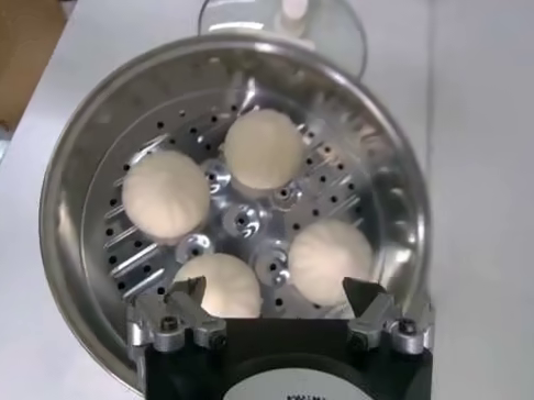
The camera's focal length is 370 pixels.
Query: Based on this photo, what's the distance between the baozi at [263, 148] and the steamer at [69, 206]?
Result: 6.7 inches.
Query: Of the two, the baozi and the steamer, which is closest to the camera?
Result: The steamer.
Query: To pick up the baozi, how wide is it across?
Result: 2.9 inches.
